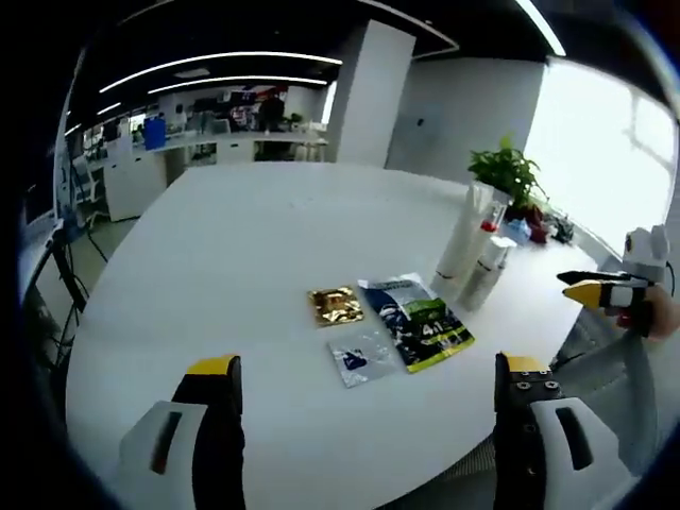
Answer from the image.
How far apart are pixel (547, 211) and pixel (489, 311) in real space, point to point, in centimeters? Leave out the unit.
135
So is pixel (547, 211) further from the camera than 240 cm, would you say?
no
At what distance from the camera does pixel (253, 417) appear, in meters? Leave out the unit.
0.15
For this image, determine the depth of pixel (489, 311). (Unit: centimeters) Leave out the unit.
34
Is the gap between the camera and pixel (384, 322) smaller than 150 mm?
no
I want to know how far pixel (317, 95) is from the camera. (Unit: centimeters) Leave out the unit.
427
